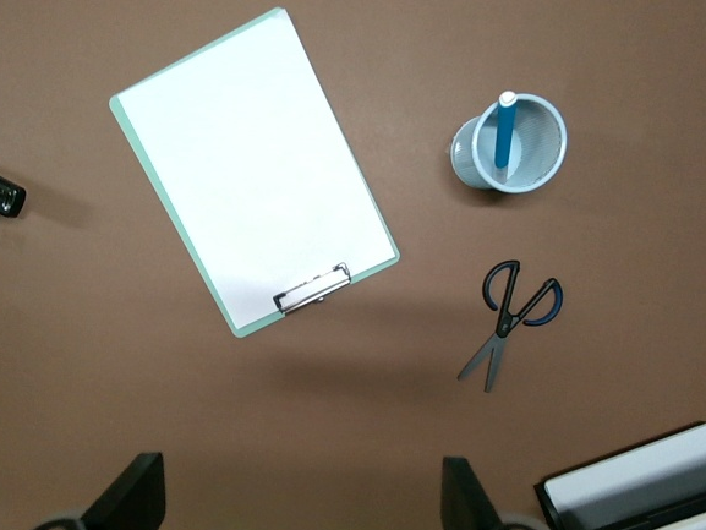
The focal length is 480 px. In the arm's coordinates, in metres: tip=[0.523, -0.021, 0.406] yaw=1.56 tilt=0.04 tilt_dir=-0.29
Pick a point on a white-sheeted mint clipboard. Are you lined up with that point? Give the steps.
White-sheeted mint clipboard: pixel (252, 164)
Where the gripper would land: (329, 294)
Offset right in the picture ≈ -0.086 m
Offset up in the picture ≈ 0.150 m
Picture right, in the arm's axes = (cos(yaw), sin(yaw)) = (cos(1.56), sin(1.56)) = (0.011, 1.000)
Picture up, in the arm's axes = (-sin(yaw), cos(yaw)) = (-1.000, 0.011)
Move = offset right × picture right + offset up × picture up = -0.086 × (0.011, 1.000) + 0.150 × (-1.000, 0.011) = (-0.151, -0.084) m
Goal = tip + move = (0.523, -0.021) + (-0.151, -0.084) = (0.372, -0.105) m
Distance to move = √((-0.151)² + (-0.084)²) = 0.173 m
Lined up (within 0.02 m)? 0.173 ≥ 0.02, so no
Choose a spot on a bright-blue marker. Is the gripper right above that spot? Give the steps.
Bright-blue marker: pixel (504, 132)
Where the gripper would land: (329, 294)
Offset right in the picture ≈ 0.170 m
Offset up in the picture ≈ 0.167 m
Picture right, in the arm's axes = (cos(yaw), sin(yaw)) = (cos(1.56), sin(1.56)) = (0.011, 1.000)
Picture up, in the arm's axes = (-sin(yaw), cos(yaw)) = (-1.000, 0.011)
Move = offset right × picture right + offset up × picture up = 0.170 × (0.011, 1.000) + 0.167 × (-1.000, 0.011) = (-0.165, 0.172) m
Goal = tip + move = (0.523, -0.021) + (-0.165, 0.172) = (0.358, 0.151) m
Distance to move = √((-0.165)² + 0.172²) = 0.238 m
Lined up (within 0.02 m)? 0.238 ≥ 0.02, so no
